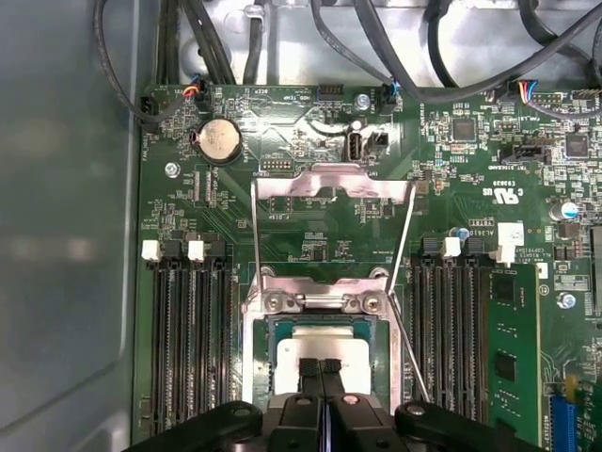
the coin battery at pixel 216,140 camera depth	180 millimeters
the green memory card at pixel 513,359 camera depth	158 millimeters
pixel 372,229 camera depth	184 millimeters
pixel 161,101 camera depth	187 millimeters
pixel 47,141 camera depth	119 millimeters
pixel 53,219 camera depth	123 millimeters
